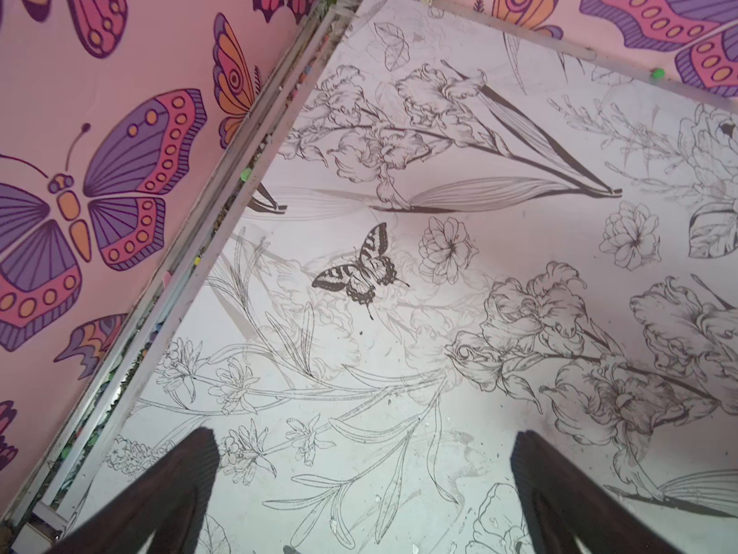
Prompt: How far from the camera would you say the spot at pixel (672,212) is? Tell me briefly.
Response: Along the camera's viewing axis, the spot at pixel (672,212) is 30.2 centimeters out.

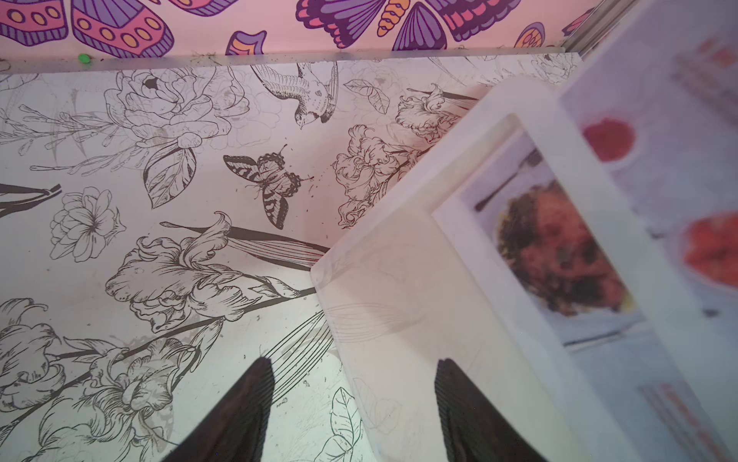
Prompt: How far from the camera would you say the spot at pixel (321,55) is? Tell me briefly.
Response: Along the camera's viewing axis, the spot at pixel (321,55) is 36.5 centimeters out.

